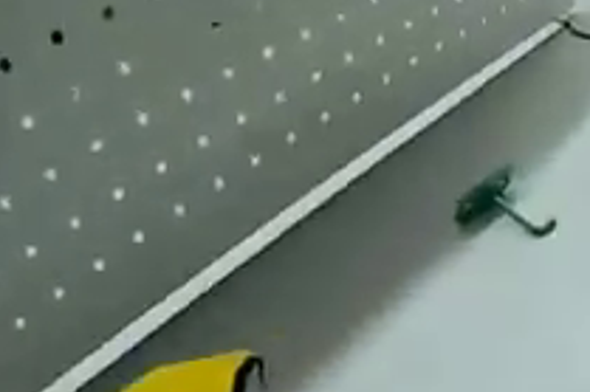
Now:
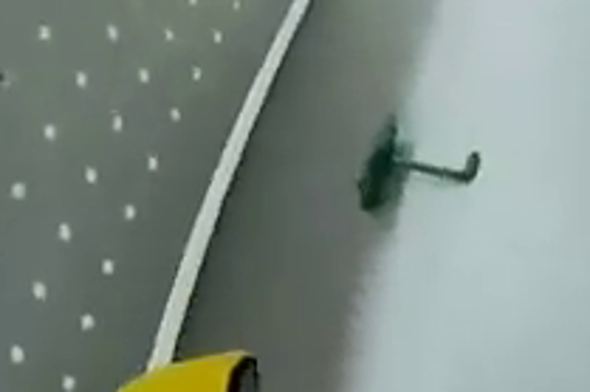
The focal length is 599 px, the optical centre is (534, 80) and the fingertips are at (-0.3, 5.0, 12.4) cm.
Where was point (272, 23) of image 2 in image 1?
[439, 88]
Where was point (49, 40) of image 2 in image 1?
[260, 12]
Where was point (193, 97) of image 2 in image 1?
[345, 112]
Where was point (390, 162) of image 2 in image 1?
[492, 199]
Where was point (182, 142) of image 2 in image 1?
[319, 139]
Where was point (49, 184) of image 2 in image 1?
[205, 106]
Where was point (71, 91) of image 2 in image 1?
[255, 56]
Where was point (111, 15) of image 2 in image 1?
[310, 22]
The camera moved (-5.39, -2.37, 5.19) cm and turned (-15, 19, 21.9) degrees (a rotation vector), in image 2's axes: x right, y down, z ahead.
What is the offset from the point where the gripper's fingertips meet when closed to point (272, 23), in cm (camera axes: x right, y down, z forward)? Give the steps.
Same point in image 1: (439, 88)
Lens distortion: too large to triangulate
Estimated depth: about 32.2 cm
Right of the camera: about -15.2 cm
Down from the camera: about -3.3 cm
From the fingertips = (right, down, depth) - fingertips = (-15.2, -3.3, 32.2) - (-0.3, 5.0, 12.4) = (-14.9, -8.3, 19.8) cm
Would closing now pinch that exact spot? no
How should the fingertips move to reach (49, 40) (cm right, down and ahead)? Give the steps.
Same point in image 1: (260, 12)
Lens distortion: too large to triangulate
Estimated depth: about 16.2 cm
Right of the camera: about -17.4 cm
Down from the camera: about -1.4 cm
From the fingertips = (right, down, depth) - fingertips = (-17.4, -1.4, 16.2) - (-0.3, 5.0, 12.4) = (-17.1, -6.4, 3.8) cm
Would closing now pinch that exact spot? no
